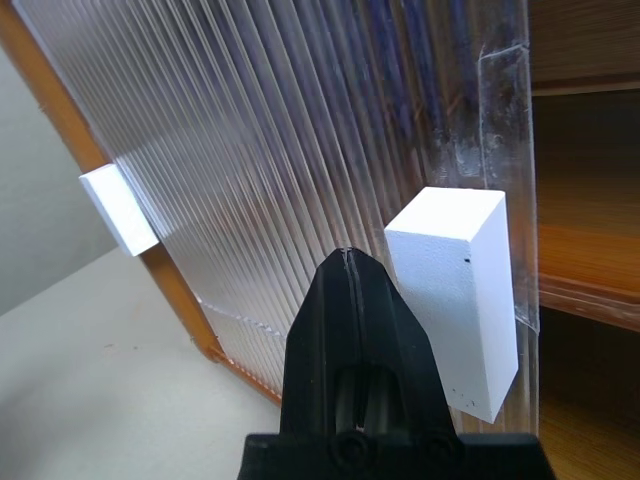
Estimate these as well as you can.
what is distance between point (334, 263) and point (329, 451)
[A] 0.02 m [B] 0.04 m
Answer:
[B]
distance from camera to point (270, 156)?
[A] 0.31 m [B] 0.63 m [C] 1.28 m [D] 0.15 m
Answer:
[D]
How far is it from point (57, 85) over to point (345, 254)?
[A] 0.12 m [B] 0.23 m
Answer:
[B]
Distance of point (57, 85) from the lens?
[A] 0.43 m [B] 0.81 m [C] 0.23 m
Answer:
[C]
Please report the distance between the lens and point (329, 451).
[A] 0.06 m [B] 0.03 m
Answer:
[A]
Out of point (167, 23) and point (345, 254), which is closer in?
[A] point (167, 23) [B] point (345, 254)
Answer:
[B]
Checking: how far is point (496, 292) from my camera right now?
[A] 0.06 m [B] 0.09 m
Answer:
[B]
